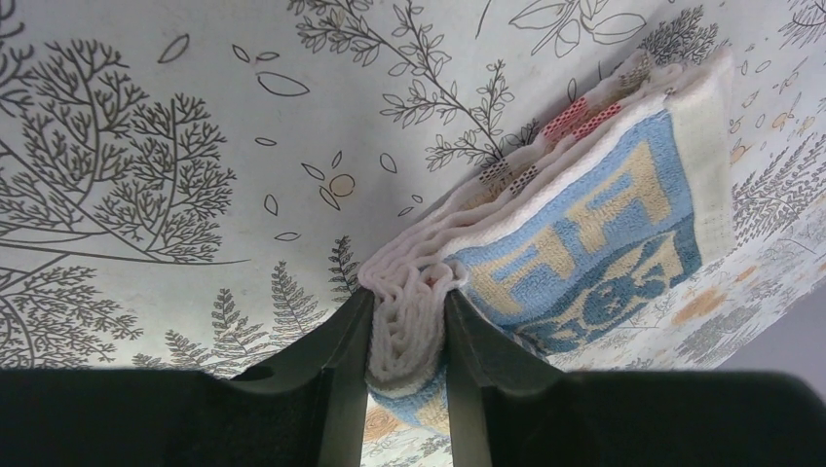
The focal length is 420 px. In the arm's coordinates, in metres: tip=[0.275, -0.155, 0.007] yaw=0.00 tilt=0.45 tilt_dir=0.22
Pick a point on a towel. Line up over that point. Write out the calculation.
Towel: at (560, 258)
Going straight down, the gripper lands at: (400, 280)
Gap right in the image: about 0.056 m
Gap up in the image: about 0.005 m
Image right, in the arm's axes = (cos(yaw), sin(yaw)) = (cos(0.00), sin(0.00)) = (1.000, 0.000)
Image up, in the arm's axes = (-sin(yaw), cos(yaw)) = (0.000, 1.000)
Move = gap right * image right + gap up * image up = 0.056 * (1.000, 0.000) + 0.005 * (0.000, 1.000) = (0.056, 0.005) m
Target = tip + move = (0.275, -0.155) + (0.056, 0.005) = (0.331, -0.150) m
Length of the move = sqrt(0.056^2 + 0.005^2) = 0.056 m
Lined up before the move (within 0.02 m)? 0.056 >= 0.02, so no
